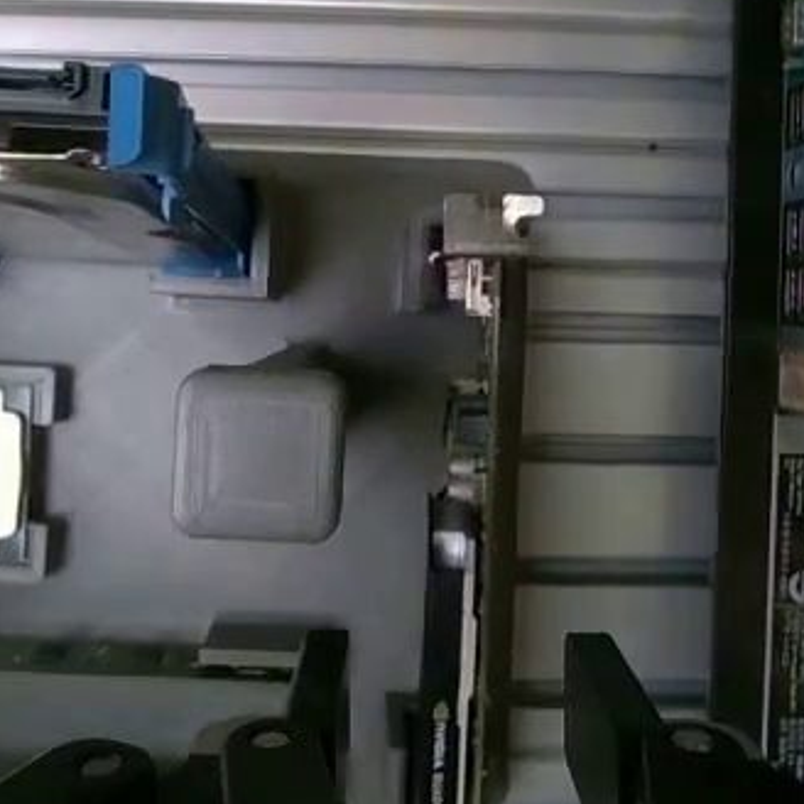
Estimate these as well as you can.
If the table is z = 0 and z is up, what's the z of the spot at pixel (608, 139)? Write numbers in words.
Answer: Zero millimetres.
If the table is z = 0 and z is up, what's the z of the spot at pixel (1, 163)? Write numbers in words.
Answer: One hundred fifty-six millimetres.
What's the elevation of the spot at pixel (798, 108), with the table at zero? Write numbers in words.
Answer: Twenty-eight millimetres.
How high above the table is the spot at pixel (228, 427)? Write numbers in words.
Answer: One hundred forty-seven millimetres.
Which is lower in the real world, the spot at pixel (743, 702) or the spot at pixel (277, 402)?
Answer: The spot at pixel (743, 702).
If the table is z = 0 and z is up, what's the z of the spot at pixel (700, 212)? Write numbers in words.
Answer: Zero millimetres.
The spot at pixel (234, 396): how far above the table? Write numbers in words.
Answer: One hundred forty-seven millimetres.
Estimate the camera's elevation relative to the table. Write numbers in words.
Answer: Three hundred thirteen millimetres.
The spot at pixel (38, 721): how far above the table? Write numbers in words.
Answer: Fifteen millimetres.
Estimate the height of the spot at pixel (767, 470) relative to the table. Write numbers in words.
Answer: Seventeen millimetres.
